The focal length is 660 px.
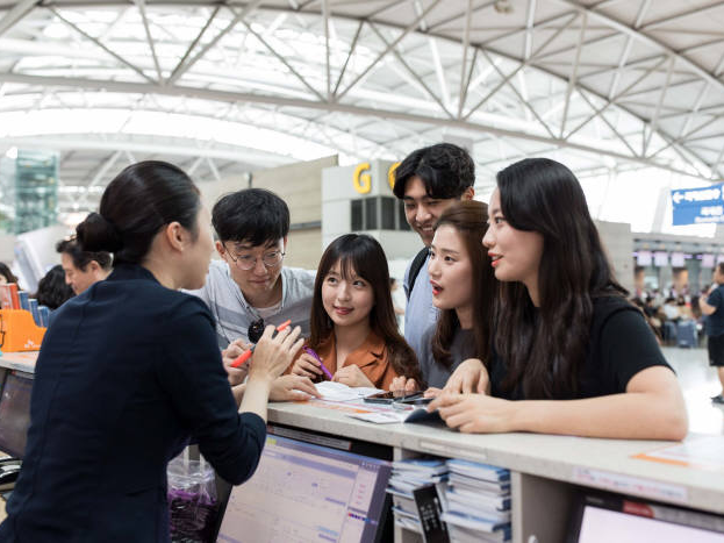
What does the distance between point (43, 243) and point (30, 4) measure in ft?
20.5

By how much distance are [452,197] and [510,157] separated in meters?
22.5

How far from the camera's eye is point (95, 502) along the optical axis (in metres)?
1.25

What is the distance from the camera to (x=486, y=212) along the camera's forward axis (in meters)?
1.95

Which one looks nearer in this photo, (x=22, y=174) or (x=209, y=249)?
(x=209, y=249)

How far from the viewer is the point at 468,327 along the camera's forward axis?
2016 millimetres

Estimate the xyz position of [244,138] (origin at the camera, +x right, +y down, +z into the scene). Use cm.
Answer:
(-460, -520, 2610)

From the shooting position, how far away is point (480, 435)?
1246 mm

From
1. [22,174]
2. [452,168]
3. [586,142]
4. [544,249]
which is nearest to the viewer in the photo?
[544,249]

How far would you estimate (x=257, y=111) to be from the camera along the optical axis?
24.2 m

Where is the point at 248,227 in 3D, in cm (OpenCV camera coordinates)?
(-39, -15, 226)

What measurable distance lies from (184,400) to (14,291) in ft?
7.86

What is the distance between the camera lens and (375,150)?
85.7 feet

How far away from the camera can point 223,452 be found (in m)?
1.30

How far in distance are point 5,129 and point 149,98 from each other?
4914 mm

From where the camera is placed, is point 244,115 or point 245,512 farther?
point 244,115

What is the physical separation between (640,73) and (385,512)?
56.8 ft

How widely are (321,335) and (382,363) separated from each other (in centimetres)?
25

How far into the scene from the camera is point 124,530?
1.25 metres

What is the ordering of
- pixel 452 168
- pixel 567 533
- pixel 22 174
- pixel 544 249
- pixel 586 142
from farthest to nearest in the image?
pixel 586 142 → pixel 22 174 → pixel 452 168 → pixel 544 249 → pixel 567 533

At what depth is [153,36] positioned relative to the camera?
16226 mm

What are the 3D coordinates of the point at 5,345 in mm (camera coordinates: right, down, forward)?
(-1653, 345, 3087)

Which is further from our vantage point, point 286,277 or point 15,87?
point 15,87
